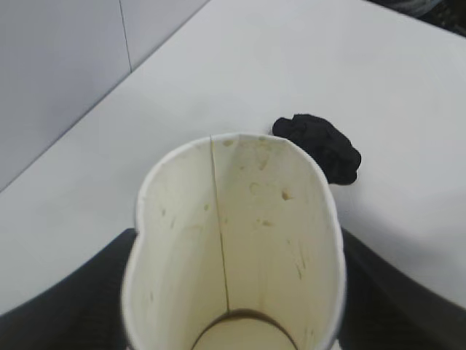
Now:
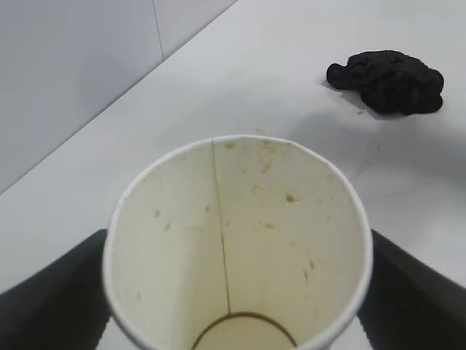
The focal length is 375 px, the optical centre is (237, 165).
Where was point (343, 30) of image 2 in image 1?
[301, 70]
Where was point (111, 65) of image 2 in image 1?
[80, 86]
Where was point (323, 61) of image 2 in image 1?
[275, 106]
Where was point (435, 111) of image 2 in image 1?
[349, 184]
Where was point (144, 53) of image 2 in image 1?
[113, 69]
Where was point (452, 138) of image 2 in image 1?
[354, 211]
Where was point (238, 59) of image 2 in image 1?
[201, 86]
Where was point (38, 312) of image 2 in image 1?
on the gripper
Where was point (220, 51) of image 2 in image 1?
[186, 71]
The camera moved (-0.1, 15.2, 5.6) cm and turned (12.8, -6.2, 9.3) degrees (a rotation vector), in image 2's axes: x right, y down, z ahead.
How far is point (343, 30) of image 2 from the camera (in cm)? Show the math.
Same point in image 1: (301, 70)
Lens distortion: small
Without the rotation = (301, 70) rotated by (-12.8, 6.2, -9.3) degrees = (331, 142)
Parallax in y = 142 − 30 = 112 px
Pixels from centre = 142 − 165 = -23 px
Depth = (focal length × move down − pixels from centre × move ahead) / parallax = (375 × 15.2 − (-23) × 5.6) / 112 = (5700 − (-128.8)) / 112 = 5828.8 / 112 = 52.0 cm
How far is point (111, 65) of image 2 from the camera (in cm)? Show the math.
Same point in image 1: (80, 86)
Lens distortion: small
Without the rotation = (80, 86) rotated by (-12.8, 6.2, -9.3) degrees = (124, 194)
Parallax in y = 194 − 65 = 129 px
Pixels from centre = 194 − 165 = 29 px
Depth = (focal length × move down − pixels from centre × move ahead) / parallax = (375 × 15.2 − 29 × 5.6) / 129 = (5700 − 162.4) / 129 = 5537.6 / 129 = 42.9 cm
